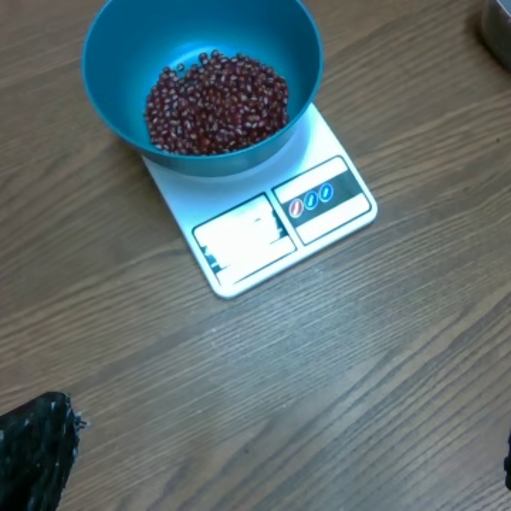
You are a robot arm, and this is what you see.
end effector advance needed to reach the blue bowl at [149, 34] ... 33.6 centimeters
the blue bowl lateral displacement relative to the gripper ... left 12.2 centimeters
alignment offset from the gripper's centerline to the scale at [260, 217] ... left 3.3 centimeters / down 6.5 centimeters
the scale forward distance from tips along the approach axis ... 27.9 centimeters
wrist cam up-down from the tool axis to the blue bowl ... up 7.0 centimeters
